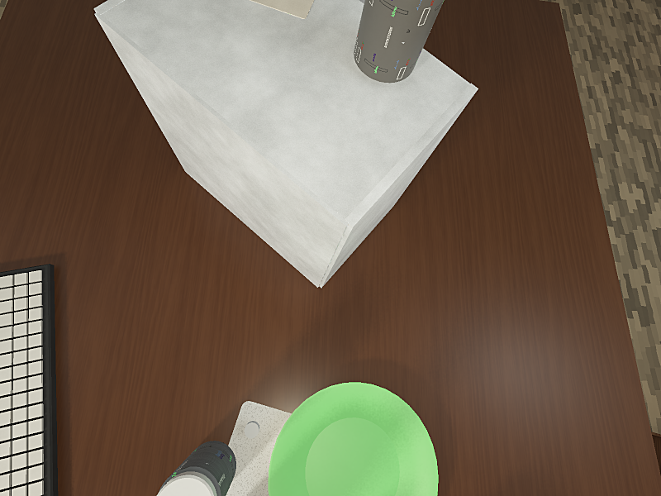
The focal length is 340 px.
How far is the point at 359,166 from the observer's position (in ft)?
1.01

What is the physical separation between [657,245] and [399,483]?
157.9cm

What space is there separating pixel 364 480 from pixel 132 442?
1.096ft

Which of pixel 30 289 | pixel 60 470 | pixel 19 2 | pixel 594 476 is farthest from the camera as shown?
pixel 19 2

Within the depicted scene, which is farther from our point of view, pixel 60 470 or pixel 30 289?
pixel 30 289

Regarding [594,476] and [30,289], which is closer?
[30,289]

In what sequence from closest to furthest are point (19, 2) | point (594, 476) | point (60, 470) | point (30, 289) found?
1. point (60, 470)
2. point (30, 289)
3. point (594, 476)
4. point (19, 2)

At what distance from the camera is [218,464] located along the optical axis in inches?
16.32

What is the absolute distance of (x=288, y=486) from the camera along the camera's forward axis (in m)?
0.48

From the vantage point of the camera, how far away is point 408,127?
0.33 metres

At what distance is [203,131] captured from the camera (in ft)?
1.19

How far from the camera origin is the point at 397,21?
272 mm

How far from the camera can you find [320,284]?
558mm

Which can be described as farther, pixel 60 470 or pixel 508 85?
pixel 508 85

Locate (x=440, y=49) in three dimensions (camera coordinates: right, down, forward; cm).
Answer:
(24.3, -43.9, 75.9)

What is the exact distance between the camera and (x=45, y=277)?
518mm

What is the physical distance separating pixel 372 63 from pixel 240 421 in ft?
1.62

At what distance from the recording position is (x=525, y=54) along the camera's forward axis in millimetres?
783

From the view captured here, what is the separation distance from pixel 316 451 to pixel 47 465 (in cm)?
35.6

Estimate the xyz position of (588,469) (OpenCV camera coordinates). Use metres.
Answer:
(0.408, 0.350, 0.543)

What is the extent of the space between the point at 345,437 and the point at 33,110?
0.77 m

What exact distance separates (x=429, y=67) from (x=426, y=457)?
516 millimetres

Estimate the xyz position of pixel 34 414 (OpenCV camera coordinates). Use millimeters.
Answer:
(-400, 225, 464)
